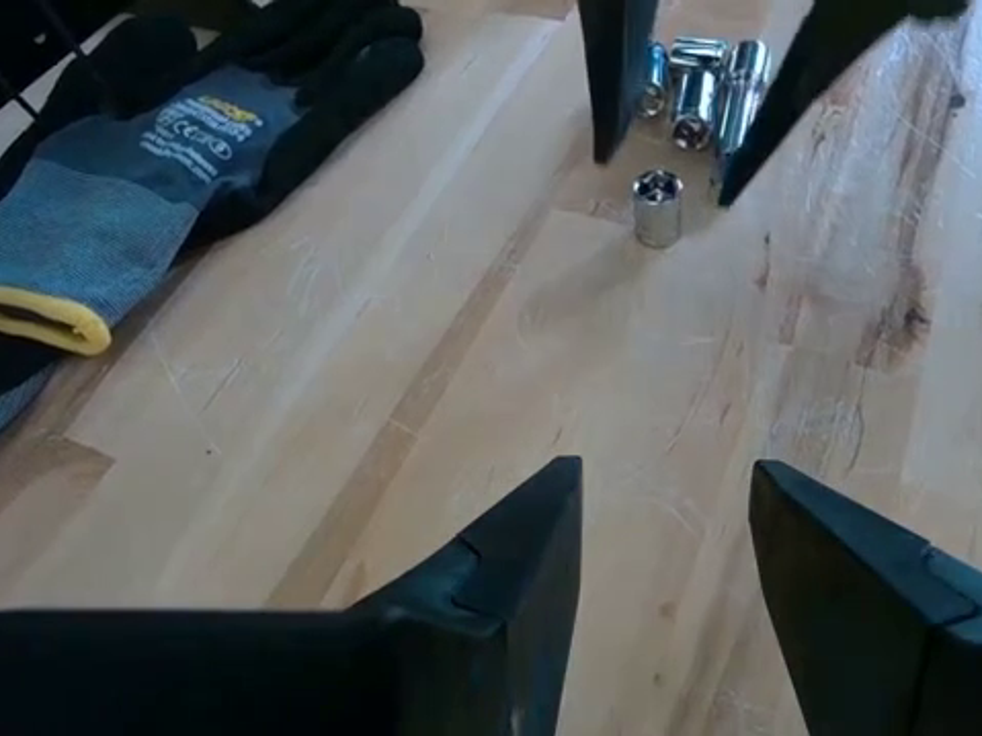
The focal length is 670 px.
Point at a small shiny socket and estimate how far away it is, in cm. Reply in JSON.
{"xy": [657, 187], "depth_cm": 21.7}
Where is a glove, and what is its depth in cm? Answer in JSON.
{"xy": [56, 263], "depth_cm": 22.0}
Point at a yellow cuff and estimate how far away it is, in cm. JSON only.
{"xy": [64, 324], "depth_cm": 21.3}
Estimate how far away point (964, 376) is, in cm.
19.2
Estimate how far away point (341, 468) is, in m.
0.197
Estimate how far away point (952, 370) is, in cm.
19.3
